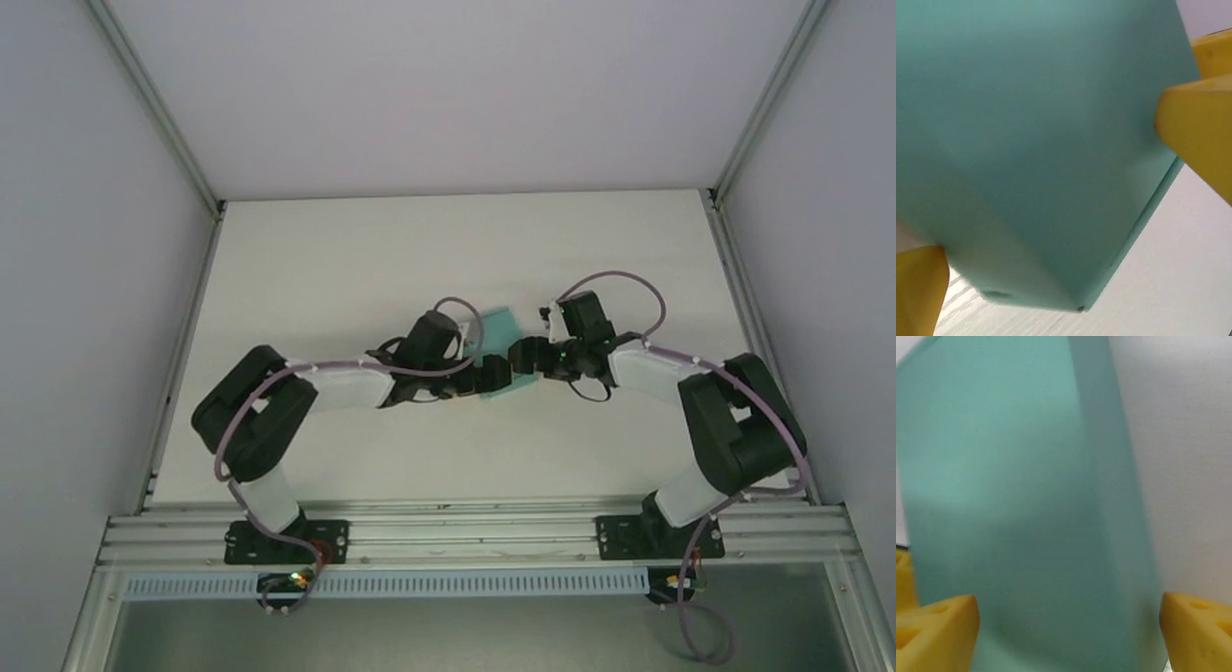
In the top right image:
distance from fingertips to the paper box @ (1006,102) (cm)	5.1
